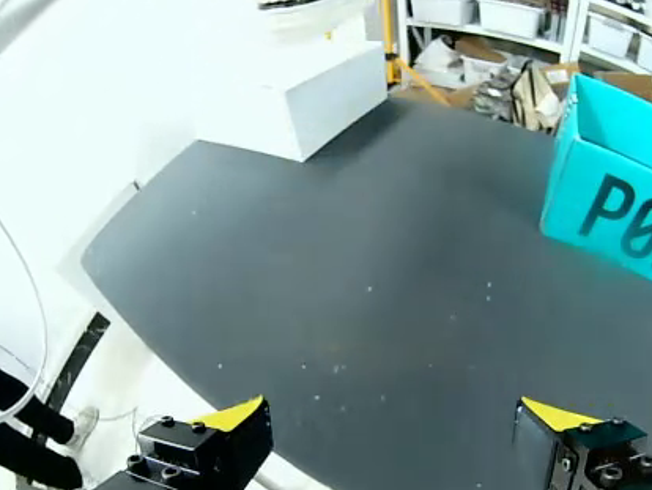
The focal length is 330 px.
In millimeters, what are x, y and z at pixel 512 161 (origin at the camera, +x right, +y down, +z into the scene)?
(305, -152, 488)

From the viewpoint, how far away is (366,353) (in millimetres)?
325

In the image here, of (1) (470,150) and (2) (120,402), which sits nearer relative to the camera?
(1) (470,150)

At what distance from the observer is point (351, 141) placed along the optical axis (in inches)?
23.65

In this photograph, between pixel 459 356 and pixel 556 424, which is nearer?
pixel 556 424

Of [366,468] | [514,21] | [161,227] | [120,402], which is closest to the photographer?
[366,468]

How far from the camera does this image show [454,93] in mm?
2006

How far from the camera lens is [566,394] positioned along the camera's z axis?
0.239 meters

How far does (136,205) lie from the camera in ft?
2.105

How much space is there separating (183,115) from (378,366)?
1433mm

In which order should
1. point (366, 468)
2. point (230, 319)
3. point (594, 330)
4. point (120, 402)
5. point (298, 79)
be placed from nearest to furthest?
1. point (366, 468)
2. point (594, 330)
3. point (230, 319)
4. point (298, 79)
5. point (120, 402)

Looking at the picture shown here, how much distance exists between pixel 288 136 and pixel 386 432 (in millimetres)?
474

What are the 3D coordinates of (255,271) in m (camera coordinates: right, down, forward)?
(-0.093, 0.033, 0.432)

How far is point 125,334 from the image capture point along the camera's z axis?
1.410 m

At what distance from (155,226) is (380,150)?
431 mm

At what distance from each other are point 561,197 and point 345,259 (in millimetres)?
279

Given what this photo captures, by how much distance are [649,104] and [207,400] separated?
80.2cm

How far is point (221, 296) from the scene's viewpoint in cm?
41.8

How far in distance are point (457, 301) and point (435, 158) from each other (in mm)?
280

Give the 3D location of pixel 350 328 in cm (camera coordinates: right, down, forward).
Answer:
(2.5, 8.9, 34.8)

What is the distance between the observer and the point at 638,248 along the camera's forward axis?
10.91 inches

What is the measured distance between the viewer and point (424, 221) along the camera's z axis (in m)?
0.429

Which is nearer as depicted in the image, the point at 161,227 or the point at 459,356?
the point at 459,356
